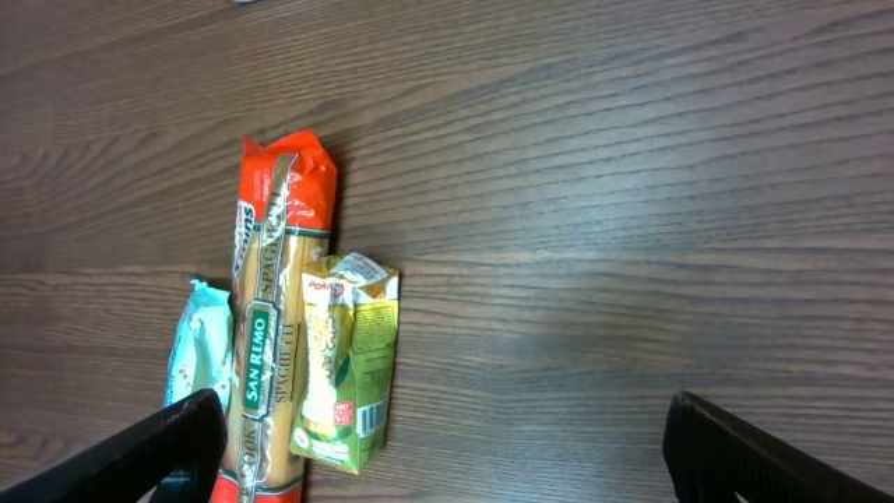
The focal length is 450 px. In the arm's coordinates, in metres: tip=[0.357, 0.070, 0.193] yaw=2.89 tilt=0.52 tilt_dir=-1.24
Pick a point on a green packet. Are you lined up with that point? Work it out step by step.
Green packet: at (349, 287)
Going straight down, the gripper lands at: (541, 305)
Offset right in the picture ≈ -0.113 m
Offset up in the picture ≈ 0.011 m
Picture right, in the arm's axes = (cos(yaw), sin(yaw)) = (cos(2.89), sin(2.89)) = (-0.969, 0.249)
Picture up, in the arm's axes = (-sin(yaw), cos(yaw)) = (-0.249, -0.969)
Move = offset right · picture right + offset up · picture up = -0.113 · (-0.969, 0.249) + 0.011 · (-0.249, -0.969) = (0.107, -0.039) m
Goal = tip + move = (0.357, 0.070) + (0.107, -0.039) = (0.464, 0.031) m
Distance to move = √(0.107² + (-0.039)²) = 0.114 m
Lined up (within 0.02 m)? 0.114 ≥ 0.02, so no
